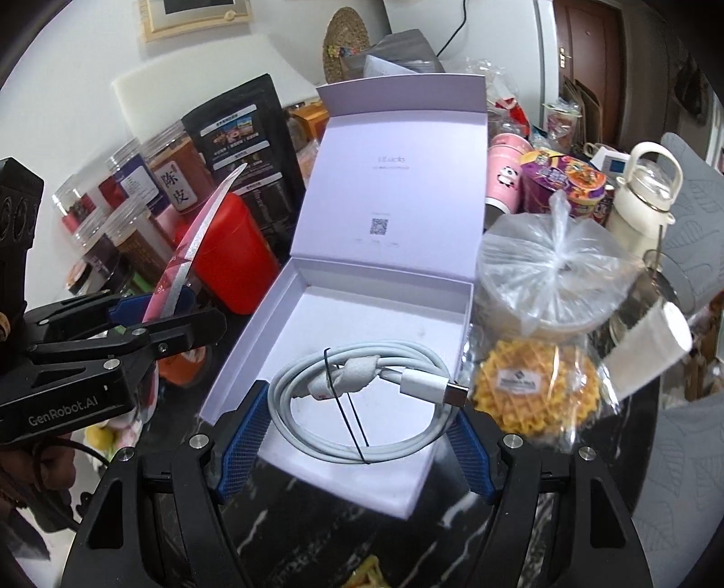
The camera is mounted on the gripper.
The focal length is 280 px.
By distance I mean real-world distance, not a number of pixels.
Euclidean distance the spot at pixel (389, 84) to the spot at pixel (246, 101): 18 cm
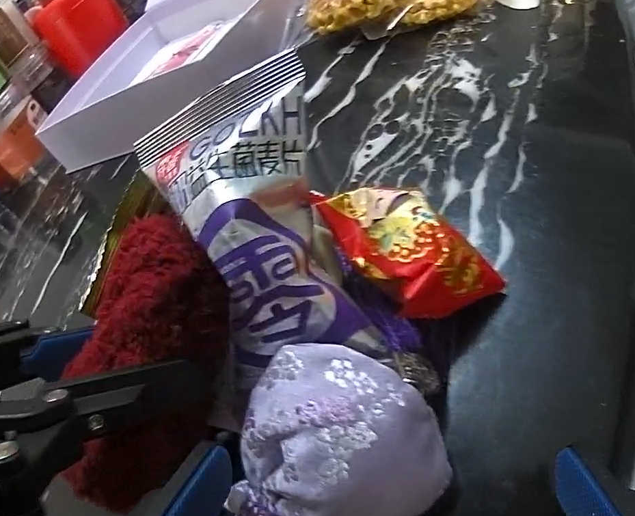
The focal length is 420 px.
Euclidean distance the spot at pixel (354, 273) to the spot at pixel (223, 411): 7 cm
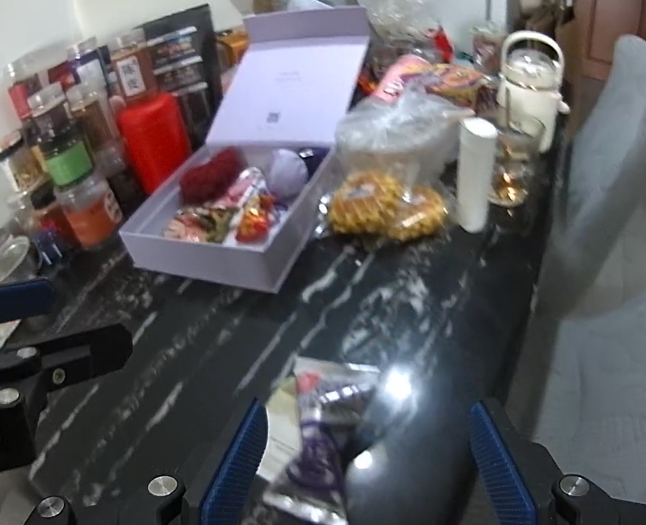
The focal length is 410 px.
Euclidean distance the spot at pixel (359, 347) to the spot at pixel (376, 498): 14 cm
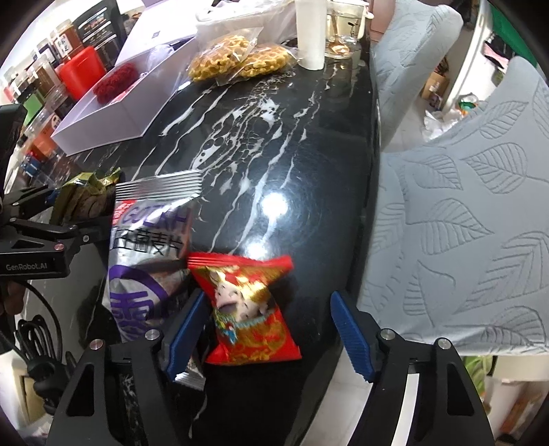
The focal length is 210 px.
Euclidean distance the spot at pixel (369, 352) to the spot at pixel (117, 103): 28 cm
